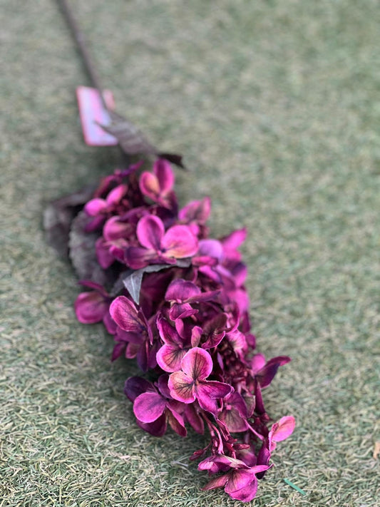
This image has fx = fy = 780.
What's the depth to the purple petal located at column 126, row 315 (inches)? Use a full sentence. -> The z-distance from the camera to the purple petal located at column 126, row 315 is 24.3in.
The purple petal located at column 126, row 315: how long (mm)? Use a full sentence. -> The maximum extent of the purple petal located at column 126, row 315 is roughly 33mm.
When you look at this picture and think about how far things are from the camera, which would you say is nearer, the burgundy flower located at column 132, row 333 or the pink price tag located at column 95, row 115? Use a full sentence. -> Looking at the burgundy flower located at column 132, row 333 and the pink price tag located at column 95, row 115, what sits nearer the lens is the burgundy flower.
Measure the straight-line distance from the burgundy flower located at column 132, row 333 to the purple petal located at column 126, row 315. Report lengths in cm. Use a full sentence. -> Taking depth into account, the burgundy flower located at column 132, row 333 and the purple petal located at column 126, row 315 are 1.8cm apart.
